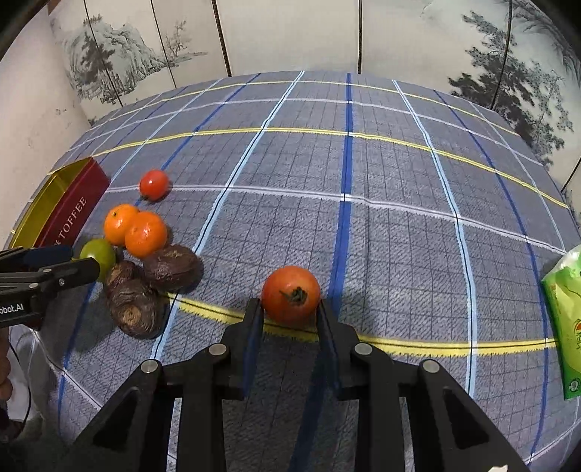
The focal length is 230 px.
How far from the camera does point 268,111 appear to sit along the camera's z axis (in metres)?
0.294

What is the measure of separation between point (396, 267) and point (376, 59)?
30.95 inches

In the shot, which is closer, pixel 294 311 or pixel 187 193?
pixel 294 311

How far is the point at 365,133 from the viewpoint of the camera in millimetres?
242

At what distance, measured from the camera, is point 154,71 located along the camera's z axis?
857 mm

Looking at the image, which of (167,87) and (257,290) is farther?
(167,87)

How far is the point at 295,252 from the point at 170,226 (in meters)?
0.114

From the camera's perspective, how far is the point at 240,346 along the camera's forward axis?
0.258 feet

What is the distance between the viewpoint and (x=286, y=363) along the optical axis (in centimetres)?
11.3

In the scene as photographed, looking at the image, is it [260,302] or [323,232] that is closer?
[260,302]

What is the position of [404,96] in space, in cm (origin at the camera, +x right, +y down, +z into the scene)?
(20.9, -25.9, 32.8)

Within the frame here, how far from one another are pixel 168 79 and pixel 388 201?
1.334 meters

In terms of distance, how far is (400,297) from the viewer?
130 millimetres

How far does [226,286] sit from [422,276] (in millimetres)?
132

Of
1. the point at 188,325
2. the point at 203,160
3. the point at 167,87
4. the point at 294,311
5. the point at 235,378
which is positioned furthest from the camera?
the point at 167,87

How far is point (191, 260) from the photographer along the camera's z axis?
13.7cm

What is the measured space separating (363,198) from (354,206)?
0.042 feet

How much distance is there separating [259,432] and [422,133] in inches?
13.63

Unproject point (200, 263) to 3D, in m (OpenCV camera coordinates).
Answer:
(-0.063, 0.019, 0.151)

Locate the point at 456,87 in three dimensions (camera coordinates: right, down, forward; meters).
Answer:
(0.546, -0.504, 0.489)

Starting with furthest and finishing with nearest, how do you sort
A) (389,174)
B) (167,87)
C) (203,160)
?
(167,87) > (203,160) > (389,174)

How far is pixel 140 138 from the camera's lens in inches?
12.38

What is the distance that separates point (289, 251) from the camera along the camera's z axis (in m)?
0.157
